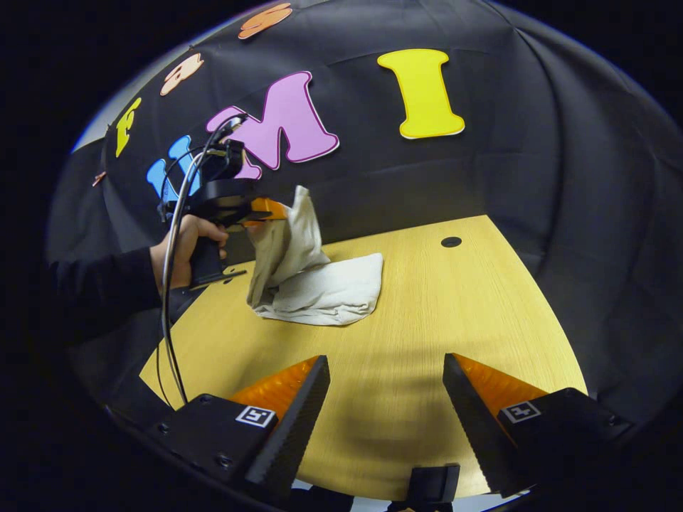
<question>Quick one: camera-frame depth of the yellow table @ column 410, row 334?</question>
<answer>33.4 centimeters.</answer>
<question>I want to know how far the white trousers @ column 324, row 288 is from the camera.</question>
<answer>49.9 centimeters.</answer>
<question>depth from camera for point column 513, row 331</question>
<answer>23.9 centimeters.</answer>
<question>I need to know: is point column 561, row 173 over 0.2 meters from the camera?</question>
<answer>Yes.</answer>
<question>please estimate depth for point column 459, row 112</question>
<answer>37.7 centimeters.</answer>
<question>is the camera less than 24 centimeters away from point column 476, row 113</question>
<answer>No.</answer>
